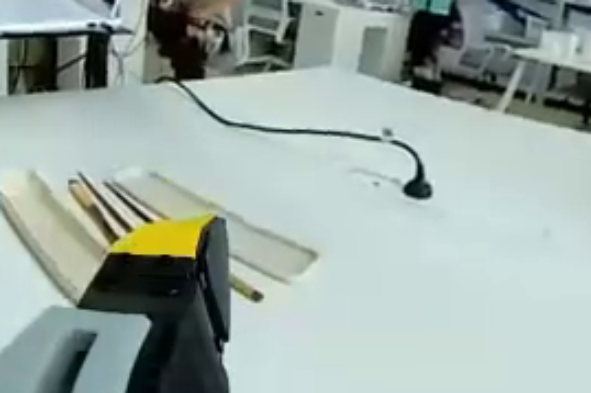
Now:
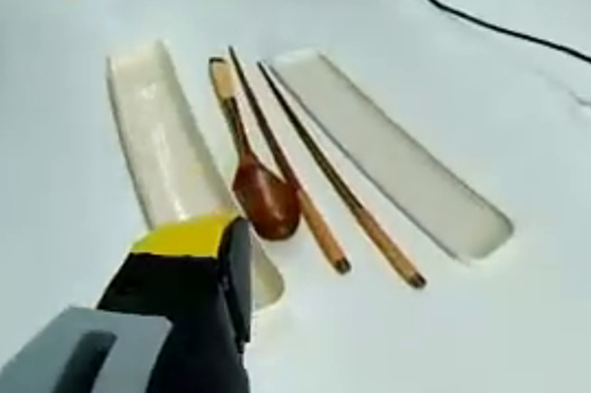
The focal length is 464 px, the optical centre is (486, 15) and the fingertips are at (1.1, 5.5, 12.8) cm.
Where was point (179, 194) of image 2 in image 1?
[77, 269]
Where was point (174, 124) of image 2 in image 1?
[58, 226]
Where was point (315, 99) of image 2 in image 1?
[152, 199]
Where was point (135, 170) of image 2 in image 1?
[39, 258]
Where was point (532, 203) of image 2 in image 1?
[330, 241]
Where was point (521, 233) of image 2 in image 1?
[324, 259]
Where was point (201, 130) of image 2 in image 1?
[83, 226]
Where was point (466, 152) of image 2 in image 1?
[270, 216]
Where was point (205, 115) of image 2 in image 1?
[80, 217]
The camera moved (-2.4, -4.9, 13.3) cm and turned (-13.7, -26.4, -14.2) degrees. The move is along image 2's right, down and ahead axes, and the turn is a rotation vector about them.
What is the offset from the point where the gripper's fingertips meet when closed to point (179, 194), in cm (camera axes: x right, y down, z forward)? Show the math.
Same point in image 1: (77, 269)
Lens distortion: too large to triangulate
Estimated depth ≈ 21.5 cm
Right of the camera ≈ -18.2 cm
Down from the camera ≈ 10.6 cm
Offset = (right, down, depth) − fingertips = (-18.2, 10.6, 21.5) − (1.1, 5.5, 12.8) = (-19.3, 5.1, 8.7) cm
Between the fingers? no
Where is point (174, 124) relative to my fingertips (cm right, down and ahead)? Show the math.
Same point in image 1: (58, 226)
Lens distortion: too large to triangulate
Estimated depth ≈ 25.9 cm
Right of the camera ≈ -21.4 cm
Down from the camera ≈ 7.5 cm
Offset = (right, down, depth) − fingertips = (-21.4, 7.5, 25.9) − (1.1, 5.5, 12.8) = (-22.5, 2.0, 13.1) cm
Between the fingers? no
